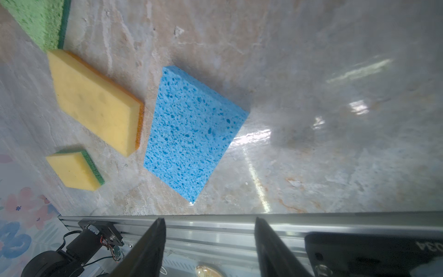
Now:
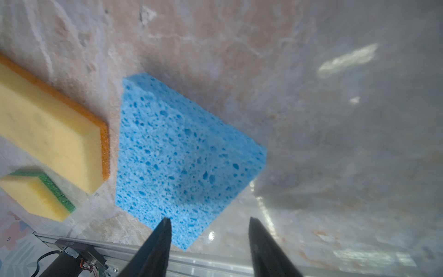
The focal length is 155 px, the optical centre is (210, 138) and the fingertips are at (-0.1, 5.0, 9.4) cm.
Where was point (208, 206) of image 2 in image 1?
[211, 156]
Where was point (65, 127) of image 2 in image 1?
[119, 101]
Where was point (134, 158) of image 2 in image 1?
[163, 123]
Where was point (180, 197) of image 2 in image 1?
[192, 151]
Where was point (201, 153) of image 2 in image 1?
[207, 114]
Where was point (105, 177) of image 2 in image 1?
[136, 146]
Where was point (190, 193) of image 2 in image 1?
[199, 147]
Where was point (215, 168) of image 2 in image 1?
[216, 124]
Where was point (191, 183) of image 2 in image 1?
[200, 138]
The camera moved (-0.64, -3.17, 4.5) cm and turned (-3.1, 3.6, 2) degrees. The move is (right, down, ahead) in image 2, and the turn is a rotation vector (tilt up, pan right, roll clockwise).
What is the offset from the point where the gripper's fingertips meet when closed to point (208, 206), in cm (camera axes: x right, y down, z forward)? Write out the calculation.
Match in image 1: (211, 156)
Lens distortion: small
With the camera's turn undone = (211, 156) rotated by (3.1, -3.6, -2) degrees = (202, 148)
Parallax in y = 148 - 206 = -58 px
Pixels from centre = 148 - 138 = 10 px
Depth = (focal length × move down - pixels from centre × move ahead) / parallax = (155 × (-3.17) - 10 × 4.5) / (-58) = (-491.35 - 45) / (-58) = -536.35 / (-58) = 9.2 cm
Right of the camera ≈ -0.1 cm
Down from the camera ≈ 3.8 cm
From the fingertips = (right, down, depth) - fingertips = (-0.1, 3.8, 9.2) - (-0.1, 5.0, 9.4) = (0.0, -1.2, -0.2) cm
Is that point where the fingertips would close? maybe
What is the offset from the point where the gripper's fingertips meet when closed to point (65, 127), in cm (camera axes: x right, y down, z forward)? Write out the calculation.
Match in image 1: (119, 101)
Lens distortion: small
With the camera's turn undone = (119, 101) rotated by (3.1, -3.6, -2) degrees = (102, 94)
Parallax in x = 102 - 65 = 37 px
Pixels from centre = 102 - 210 = -108 px
Depth = (focal length × move right - pixels from centre × move ahead) / parallax = (155 × (-0.64) - (-108) × 4.5) / 37 = (-99.2 - (-486)) / 37 = 386.8 / 37 = 10.5 cm
Right of the camera = (x - centre x) × depth / focal length = (65 - 210) × 10.5 / 155 = -9.8 cm
Down from the camera = (y - centre y) × depth / focal length = (127 - 138) × 10.5 / 155 = -0.7 cm
From the fingertips = (right, down, depth) - fingertips = (-9.8, -0.7, 10.5) - (-0.1, 5.0, 9.4) = (-9.7, -5.7, 1.1) cm
Is that point where the fingertips would close? no
